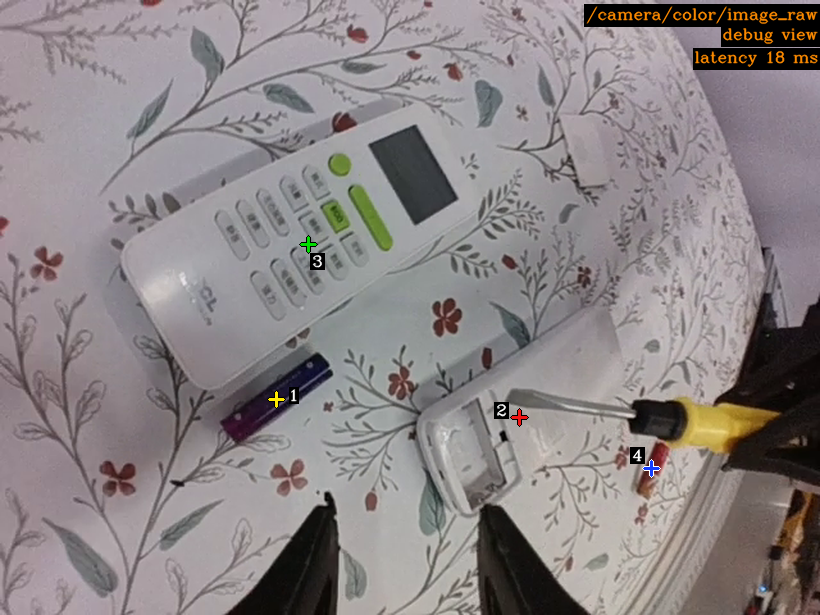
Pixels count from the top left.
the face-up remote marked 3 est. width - 0.05 meters
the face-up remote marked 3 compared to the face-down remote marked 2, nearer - the face-up remote
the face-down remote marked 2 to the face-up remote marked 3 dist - 0.11 meters
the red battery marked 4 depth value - 0.26 meters
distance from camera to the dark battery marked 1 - 0.14 meters
